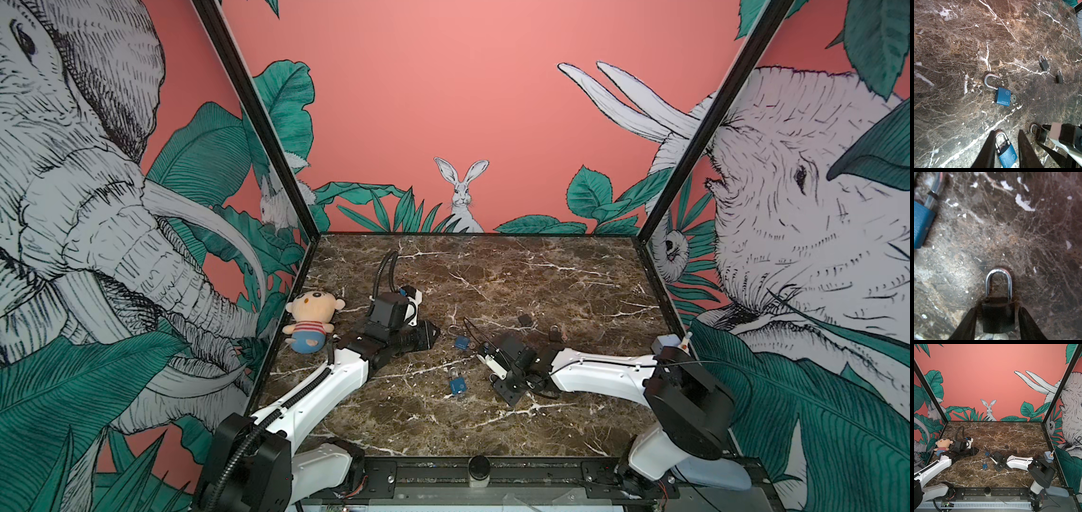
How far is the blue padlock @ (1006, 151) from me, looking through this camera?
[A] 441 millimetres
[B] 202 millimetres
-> B
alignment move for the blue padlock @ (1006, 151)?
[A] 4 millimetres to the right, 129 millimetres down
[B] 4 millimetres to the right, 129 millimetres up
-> A
